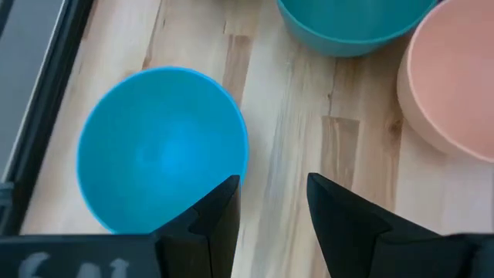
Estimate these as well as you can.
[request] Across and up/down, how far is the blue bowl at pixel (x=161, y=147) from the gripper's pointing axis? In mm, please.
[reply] left: 107 and down: 45
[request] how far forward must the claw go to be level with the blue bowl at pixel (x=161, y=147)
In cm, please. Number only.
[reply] 15.8
